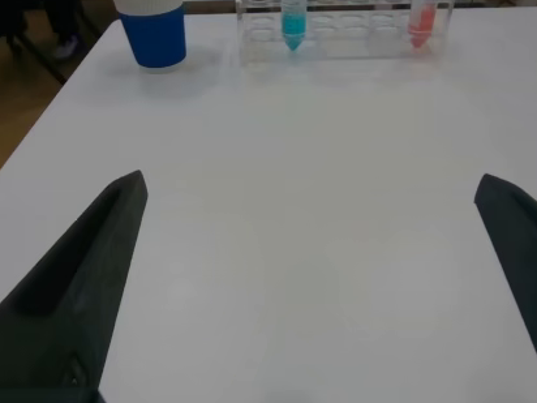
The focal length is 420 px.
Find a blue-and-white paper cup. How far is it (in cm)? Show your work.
Pixel: (147, 28)
Edge pixels: (123, 22), (183, 20)
Size in the image = √((183 - 123)² + (22 - 20)²) = 60 px
Physical size ≈ 6.3 cm
Depth = focal length · physical size / size in the image = 420 · 6.3 / 60 = 44.1 cm
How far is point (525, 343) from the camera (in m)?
0.24
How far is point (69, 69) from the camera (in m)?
2.09
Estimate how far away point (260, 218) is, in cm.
31.3
